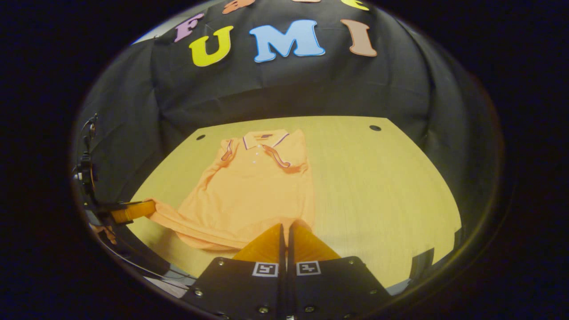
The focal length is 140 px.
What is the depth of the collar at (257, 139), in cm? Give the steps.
Physical size ~ 15.5 cm
Opposite edges: (243, 141), (285, 137)
Apparent size = sqrt((285 - 243)**2 + (141 - 137)**2) = 42 px
Depth = focal length * physical size / apparent size = 140 * 15.5 / 42 = 51.7 cm
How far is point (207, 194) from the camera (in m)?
0.308
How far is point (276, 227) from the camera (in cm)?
13.2
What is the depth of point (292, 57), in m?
0.497
